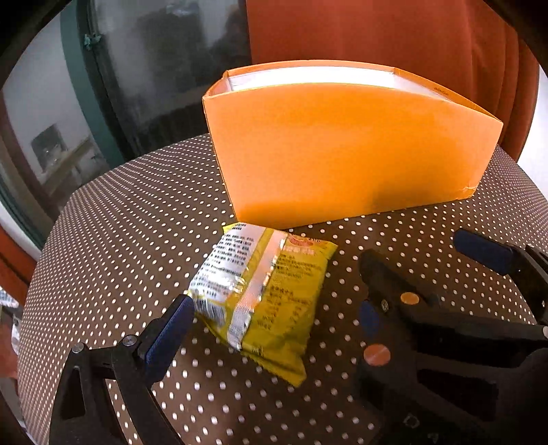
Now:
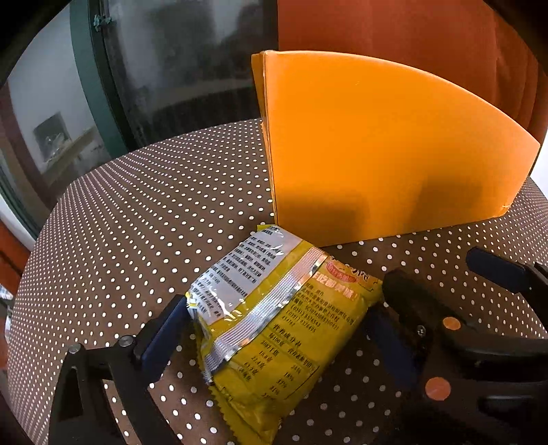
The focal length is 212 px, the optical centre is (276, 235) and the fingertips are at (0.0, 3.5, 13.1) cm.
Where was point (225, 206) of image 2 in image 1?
[211, 208]
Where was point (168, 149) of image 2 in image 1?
[160, 158]
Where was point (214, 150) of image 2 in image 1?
[203, 159]
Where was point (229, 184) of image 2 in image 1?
[214, 188]
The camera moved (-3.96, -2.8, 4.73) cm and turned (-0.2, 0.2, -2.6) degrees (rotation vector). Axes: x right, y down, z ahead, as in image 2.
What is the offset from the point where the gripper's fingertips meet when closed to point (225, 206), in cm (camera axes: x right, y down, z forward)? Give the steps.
Same point in image 1: (211, 208)
Lens distortion: too large to triangulate
Estimated depth ≈ 15.1 cm
Right of the camera = (x − centre x) × depth ÷ focal length = (225 − 276) × 15.1 ÷ 212 = -3.6 cm
Down from the camera = (y − centre y) × depth ÷ focal length = (206 − 235) × 15.1 ÷ 212 = -2.1 cm
Offset = (right, down, depth) − fingertips = (-3.6, -2.1, 15.1) − (0.0, 3.5, 13.1) = (-3.6, -5.6, 2.0) cm
Between the fingers? no
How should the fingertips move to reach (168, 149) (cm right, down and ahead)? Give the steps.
Same point in image 1: (160, 158)
Lens distortion: too large to triangulate
Estimated depth ≈ 23.4 cm
Right of the camera ≈ -14.1 cm
Down from the camera ≈ -11.3 cm
Offset = (right, down, depth) − fingertips = (-14.1, -11.3, 23.4) − (0.0, 3.5, 13.1) = (-14.1, -14.8, 10.3) cm
Between the fingers? no
